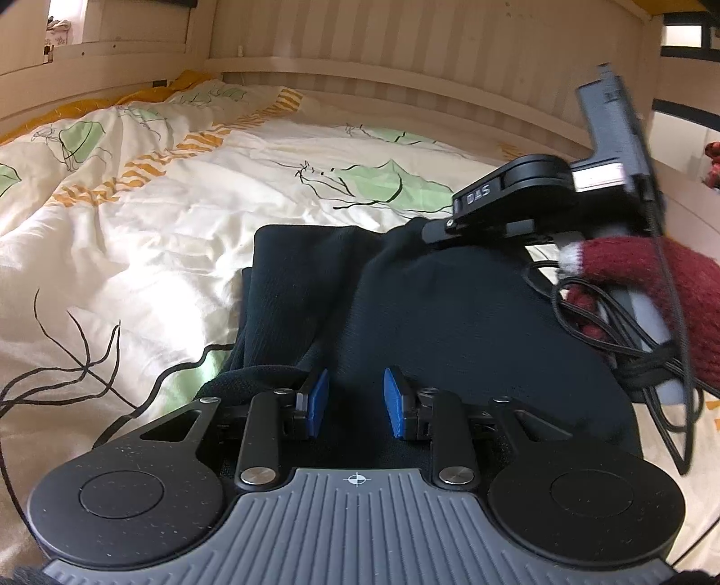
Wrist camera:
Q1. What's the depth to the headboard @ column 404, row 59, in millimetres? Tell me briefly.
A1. From where the picture was taken, the headboard @ column 404, row 59 is about 1020 mm away.

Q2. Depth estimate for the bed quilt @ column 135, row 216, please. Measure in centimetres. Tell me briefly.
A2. The bed quilt @ column 135, row 216 lies at roughly 31.6 cm from the camera.

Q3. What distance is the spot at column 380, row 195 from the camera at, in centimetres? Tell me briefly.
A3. In this image, the depth of the spot at column 380, row 195 is roughly 47.7 cm.

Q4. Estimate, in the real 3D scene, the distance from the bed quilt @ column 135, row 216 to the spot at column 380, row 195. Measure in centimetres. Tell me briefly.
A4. The bed quilt @ column 135, row 216 and the spot at column 380, row 195 are 33.6 cm apart.

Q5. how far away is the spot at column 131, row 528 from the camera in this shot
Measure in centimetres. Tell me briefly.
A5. The camera sees the spot at column 131, row 528 at a depth of 3.8 cm.

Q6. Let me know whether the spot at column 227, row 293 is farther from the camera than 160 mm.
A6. yes

